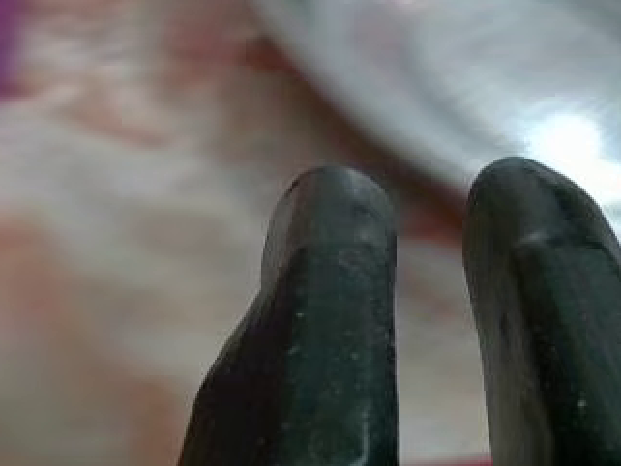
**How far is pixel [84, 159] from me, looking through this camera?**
184 millimetres

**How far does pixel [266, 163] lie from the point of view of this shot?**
194 millimetres

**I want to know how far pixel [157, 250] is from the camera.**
172 millimetres

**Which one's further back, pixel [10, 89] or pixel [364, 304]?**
pixel [10, 89]

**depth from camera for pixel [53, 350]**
153 millimetres

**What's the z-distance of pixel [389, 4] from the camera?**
241 millimetres

